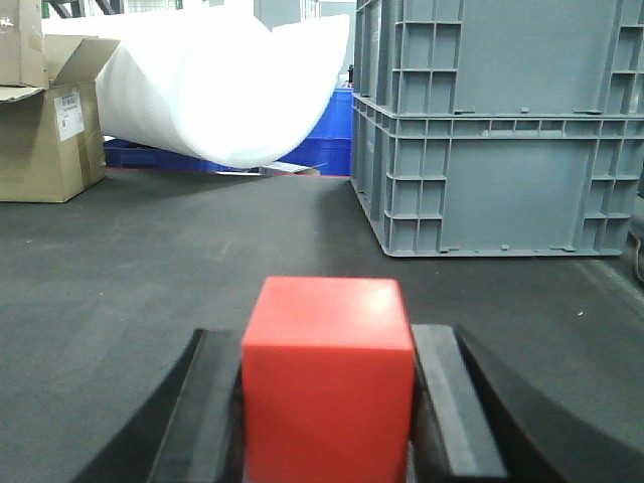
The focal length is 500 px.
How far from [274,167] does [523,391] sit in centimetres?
149.6

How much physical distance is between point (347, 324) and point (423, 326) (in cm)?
1.7

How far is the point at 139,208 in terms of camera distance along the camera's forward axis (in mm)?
1070

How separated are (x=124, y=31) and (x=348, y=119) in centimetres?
72.6

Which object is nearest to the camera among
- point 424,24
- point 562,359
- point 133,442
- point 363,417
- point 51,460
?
point 133,442

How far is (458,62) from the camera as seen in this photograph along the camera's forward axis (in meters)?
0.730

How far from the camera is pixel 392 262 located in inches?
31.83

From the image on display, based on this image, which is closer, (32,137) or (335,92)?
(32,137)

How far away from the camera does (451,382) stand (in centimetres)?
8.9

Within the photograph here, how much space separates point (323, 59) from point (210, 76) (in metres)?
0.381

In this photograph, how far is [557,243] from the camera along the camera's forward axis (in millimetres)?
820

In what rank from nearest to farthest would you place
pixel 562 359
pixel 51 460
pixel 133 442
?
pixel 133 442
pixel 51 460
pixel 562 359

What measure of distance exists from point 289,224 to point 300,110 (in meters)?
0.509

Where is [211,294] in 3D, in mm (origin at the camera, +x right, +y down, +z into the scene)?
(-153, 97, 693)

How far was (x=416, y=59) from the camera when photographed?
73.2cm

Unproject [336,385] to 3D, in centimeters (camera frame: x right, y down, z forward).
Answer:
(0.3, 3.0, 9.4)

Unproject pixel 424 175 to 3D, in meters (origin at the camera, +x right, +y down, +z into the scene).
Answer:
(0.159, -0.076, 0.778)

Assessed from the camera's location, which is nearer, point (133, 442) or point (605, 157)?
point (133, 442)

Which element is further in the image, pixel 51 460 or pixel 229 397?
pixel 51 460

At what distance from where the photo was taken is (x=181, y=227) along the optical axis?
3.130 feet

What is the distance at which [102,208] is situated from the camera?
106.7 cm

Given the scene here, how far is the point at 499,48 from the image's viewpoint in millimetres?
732

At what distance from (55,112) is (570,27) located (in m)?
0.975
